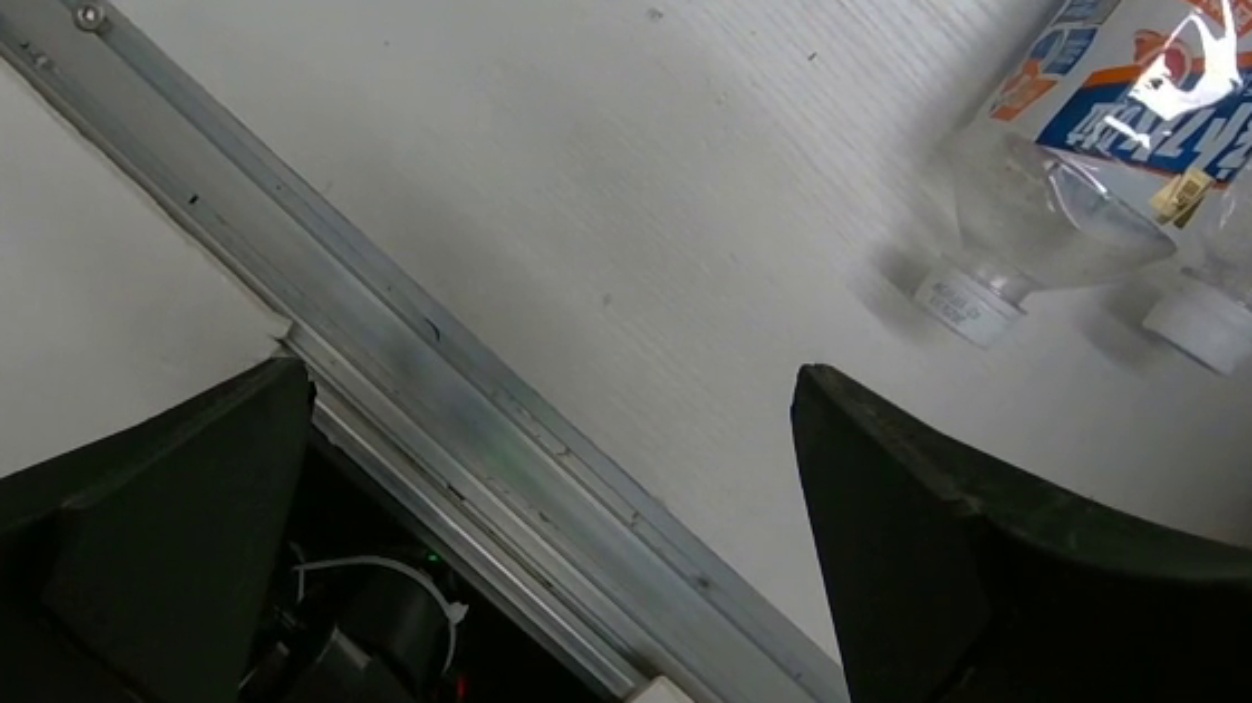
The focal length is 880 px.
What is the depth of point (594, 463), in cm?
35.7
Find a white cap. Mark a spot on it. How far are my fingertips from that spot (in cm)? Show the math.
Where the fingertips would meet: at (545, 381), depth ≈ 14.9 cm
White cap: at (962, 302), depth ≈ 27.8 cm
Ahead = object depth - fingertip depth = 27.8 - 14.9 = 12.9 cm
Right of the fingertips ≈ 12.8 cm
Down from the fingertips ≈ -1.1 cm
Distance = √(ahead² + right² + down²) = √(12.9² + 12.8² + (-1.1)²) = 18.2 cm
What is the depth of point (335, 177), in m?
0.33
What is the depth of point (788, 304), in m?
0.33
